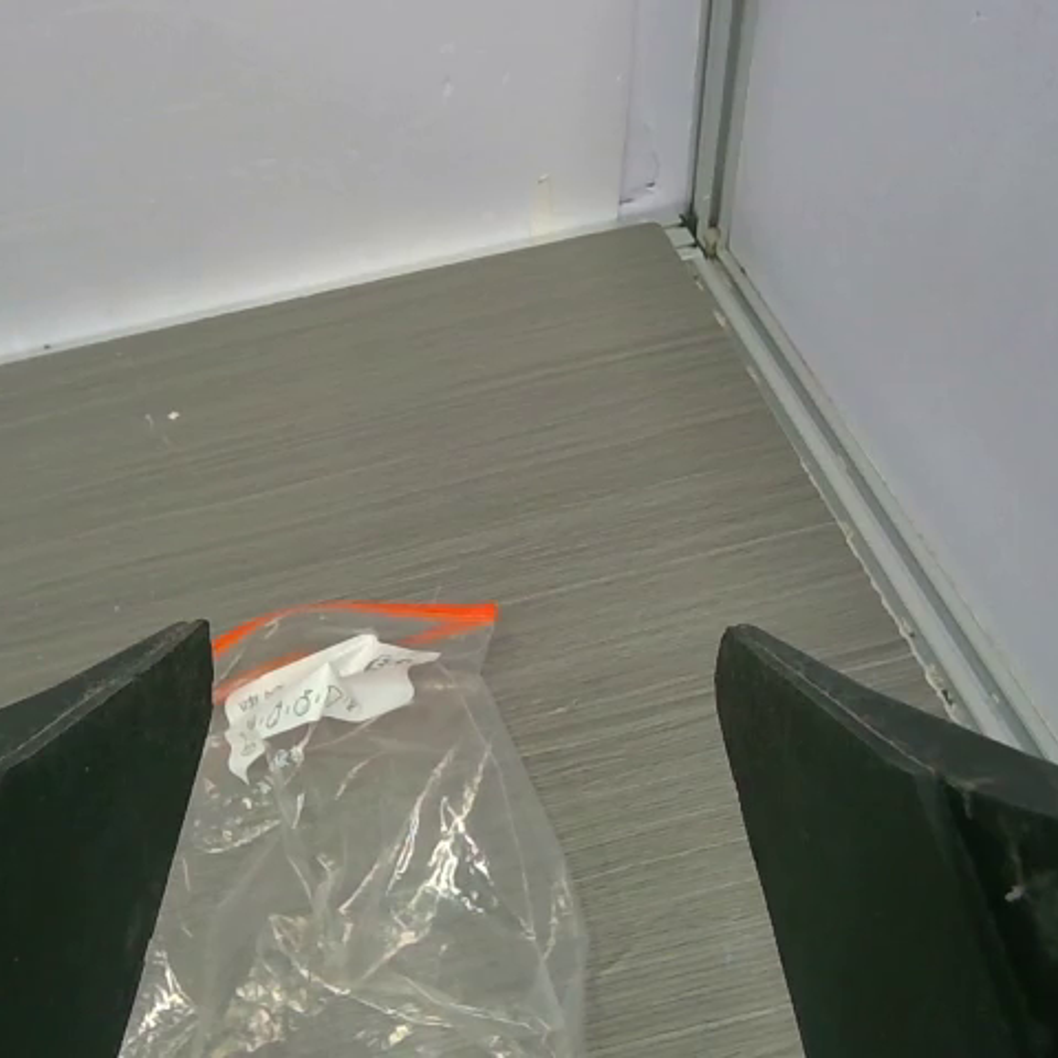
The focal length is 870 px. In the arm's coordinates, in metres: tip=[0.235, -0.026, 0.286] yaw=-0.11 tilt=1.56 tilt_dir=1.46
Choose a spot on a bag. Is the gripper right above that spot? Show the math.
Bag: at (366, 882)
Where the gripper would land: (548, 991)
Offset right in the image ≈ -0.081 m
Offset up in the image ≈ 0.047 m
Image right, in the arm's axes = (cos(yaw), sin(yaw)) = (cos(-0.11), sin(-0.11)) = (0.994, -0.110)
Image up, in the arm's axes = (-sin(yaw), cos(yaw)) = (0.110, 0.994)
Move = offset right × image right + offset up × image up = -0.081 × (0.994, -0.110) + 0.047 × (0.110, 0.994) = (-0.075, 0.056) m
Goal = tip + move = (0.235, -0.026) + (-0.075, 0.056) = (0.160, 0.030) m
Length of the move = √((-0.075)² + 0.056²) = 0.094 m
Lined up (within 0.02 m)? 0.094 ≥ 0.02, so no
